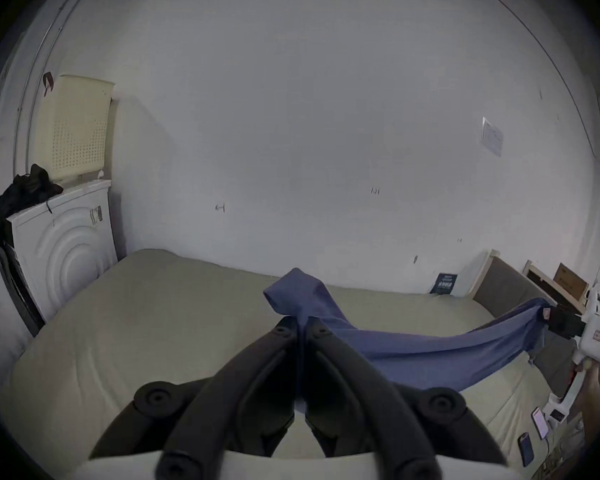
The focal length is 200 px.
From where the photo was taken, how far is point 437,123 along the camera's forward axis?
67.1 centimetres

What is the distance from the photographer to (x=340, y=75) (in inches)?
24.15

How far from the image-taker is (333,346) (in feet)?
0.261

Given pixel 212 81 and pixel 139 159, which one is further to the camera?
pixel 139 159

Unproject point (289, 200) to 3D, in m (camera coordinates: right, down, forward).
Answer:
(-0.041, -0.163, 0.810)

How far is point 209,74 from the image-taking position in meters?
0.592

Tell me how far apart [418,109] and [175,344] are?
1.242 meters

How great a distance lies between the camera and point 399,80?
60.7 cm

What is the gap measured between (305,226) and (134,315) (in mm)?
735

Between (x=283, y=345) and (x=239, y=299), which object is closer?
(x=283, y=345)

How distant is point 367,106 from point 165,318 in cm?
106.4

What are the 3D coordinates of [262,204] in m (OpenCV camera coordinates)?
(-0.156, -0.148, 0.814)

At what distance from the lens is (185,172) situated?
753 millimetres

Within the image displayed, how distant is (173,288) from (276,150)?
26.15 inches

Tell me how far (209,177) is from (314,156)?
0.445 meters

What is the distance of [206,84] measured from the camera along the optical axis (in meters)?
0.610

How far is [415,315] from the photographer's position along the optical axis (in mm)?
777

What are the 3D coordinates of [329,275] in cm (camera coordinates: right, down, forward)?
(14.1, 17.2, 94.3)

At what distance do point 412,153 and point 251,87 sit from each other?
72.9 centimetres

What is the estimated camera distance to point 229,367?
0.065 meters
